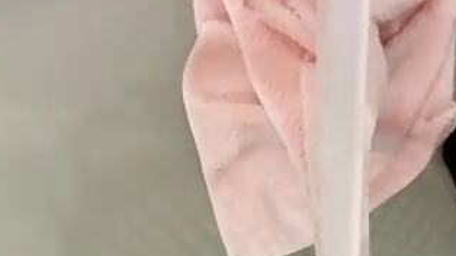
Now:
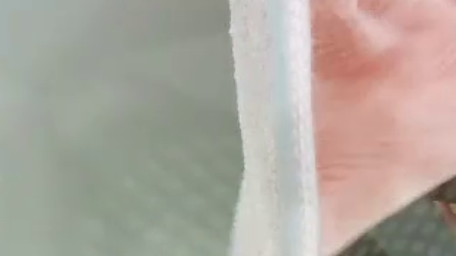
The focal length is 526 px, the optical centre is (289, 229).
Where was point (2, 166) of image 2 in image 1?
[30, 186]
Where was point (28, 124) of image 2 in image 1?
[58, 153]
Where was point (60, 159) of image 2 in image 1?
[81, 186]
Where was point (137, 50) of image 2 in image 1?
[156, 106]
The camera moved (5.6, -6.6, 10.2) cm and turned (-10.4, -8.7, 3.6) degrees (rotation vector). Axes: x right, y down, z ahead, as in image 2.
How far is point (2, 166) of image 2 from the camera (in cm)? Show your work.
Same point in image 1: (30, 186)
Lens distortion: too large to triangulate
Depth by eye ≈ 40.4 cm
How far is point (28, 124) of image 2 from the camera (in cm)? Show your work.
Same point in image 1: (58, 153)
Lens distortion: too large to triangulate
Depth by eye ≈ 40.0 cm
